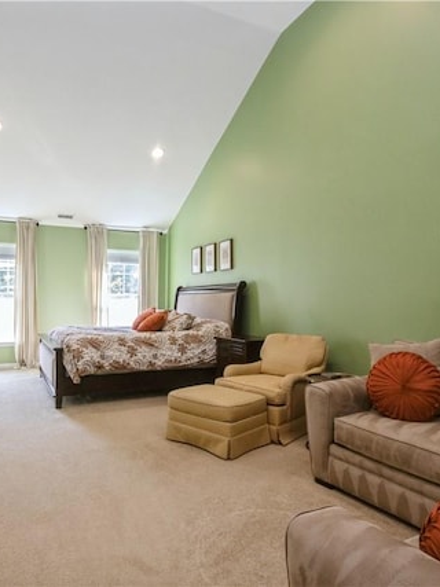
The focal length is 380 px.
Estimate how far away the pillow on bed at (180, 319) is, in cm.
479.3
